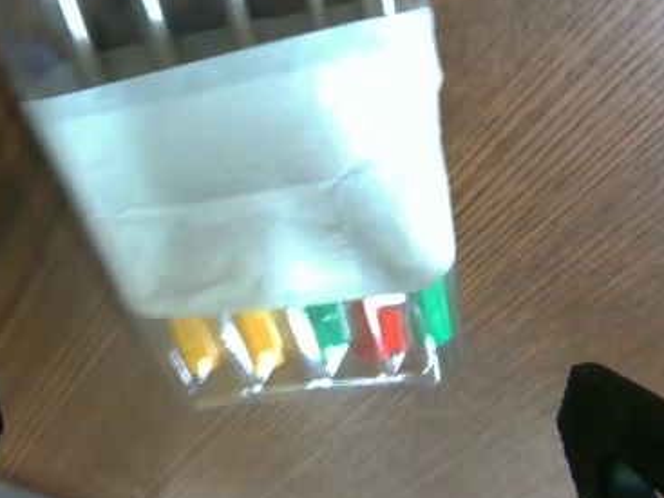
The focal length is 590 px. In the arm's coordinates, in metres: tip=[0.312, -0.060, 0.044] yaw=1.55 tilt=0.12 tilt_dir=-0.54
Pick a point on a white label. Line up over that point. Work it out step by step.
White label: pixel (248, 163)
Going straight down, the gripper lands at: (277, 282)
Error right in the image ≈ -0.006 m
Error up in the image ≈ 0.028 m
Image right, in the arm's axes = (cos(yaw), sin(yaw)) = (cos(1.55), sin(1.55)) = (0.021, 1.000)
Image up, in the arm's axes = (-sin(yaw), cos(yaw)) = (-1.000, 0.021)
Move = error right × image right + error up × image up = -0.006 × (0.021, 1.000) + 0.028 × (-1.000, 0.021) = (-0.028, -0.005) m
New position = tip + move = (0.312, -0.060) + (-0.028, -0.005) = (0.284, -0.065) m
Length of the move = √((-0.028)² + (-0.005)²) = 0.028 m
Lined up before the move (within 0.02 m)? 0.028 ≥ 0.02, so no
